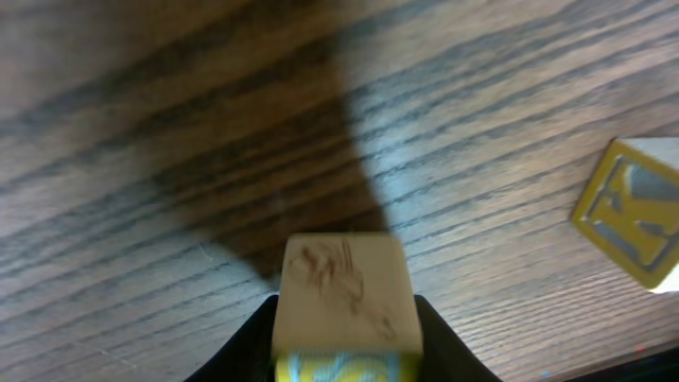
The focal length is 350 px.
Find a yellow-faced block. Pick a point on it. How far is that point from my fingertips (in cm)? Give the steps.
Where the fingertips would meet: pixel (337, 313), depth ~ 9.5 cm
Yellow-faced block: pixel (626, 216), depth ~ 9.1 cm
Ahead = object depth - fingertip depth = 9.1 - 9.5 = -0.4 cm
Right of the fingertips ~ 7.7 cm
Down from the fingertips ~ -2.7 cm
Straight-line distance = sqrt(ahead**2 + right**2 + down**2) = sqrt((-0.4)**2 + 7.7**2 + (-2.7)**2) = 8.2 cm
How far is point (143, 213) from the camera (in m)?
0.08
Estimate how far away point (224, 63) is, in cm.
6.6
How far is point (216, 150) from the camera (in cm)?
7.6
